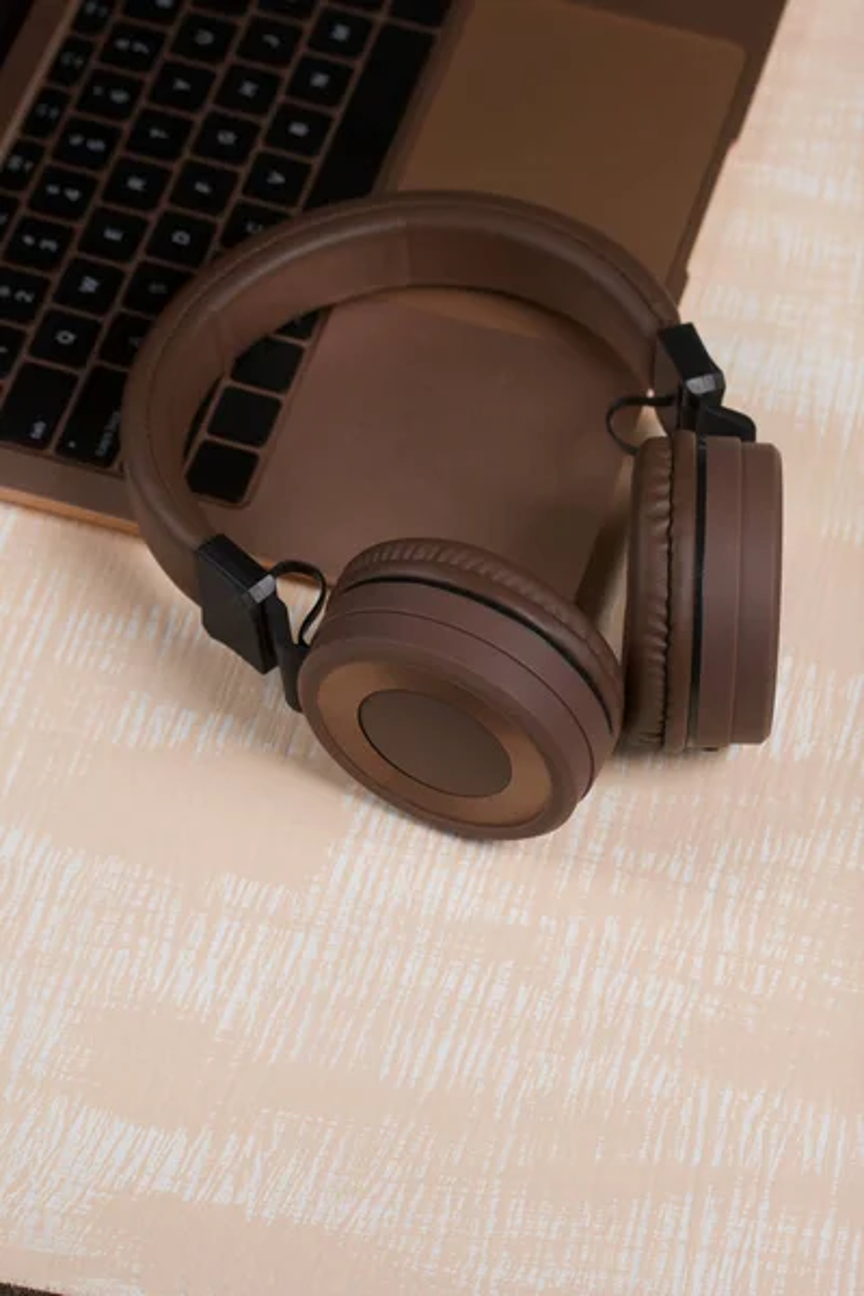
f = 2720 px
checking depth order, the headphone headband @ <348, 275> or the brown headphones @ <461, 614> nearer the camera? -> the brown headphones
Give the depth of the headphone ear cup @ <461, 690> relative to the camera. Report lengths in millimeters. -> about 655 millimeters
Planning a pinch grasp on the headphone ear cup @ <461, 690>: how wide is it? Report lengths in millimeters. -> about 77 millimeters
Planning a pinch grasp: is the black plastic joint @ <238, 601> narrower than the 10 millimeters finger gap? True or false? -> false
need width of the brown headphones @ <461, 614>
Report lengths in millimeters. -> about 175 millimeters
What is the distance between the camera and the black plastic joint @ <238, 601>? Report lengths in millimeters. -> about 686 millimeters
